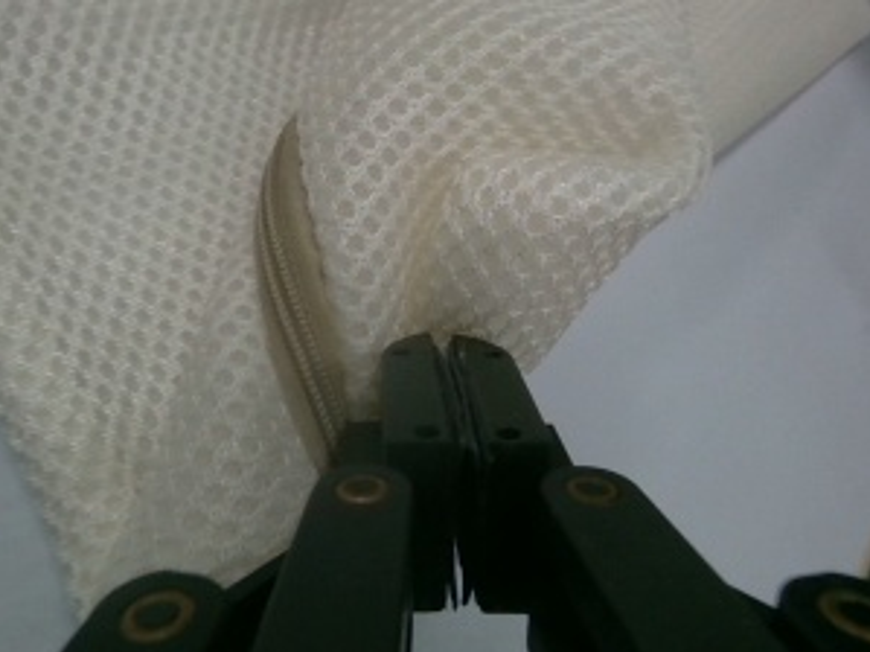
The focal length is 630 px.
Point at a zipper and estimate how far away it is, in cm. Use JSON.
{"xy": [289, 254], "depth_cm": 11.0}
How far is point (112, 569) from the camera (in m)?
0.093
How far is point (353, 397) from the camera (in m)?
0.108
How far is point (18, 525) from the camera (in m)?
0.103
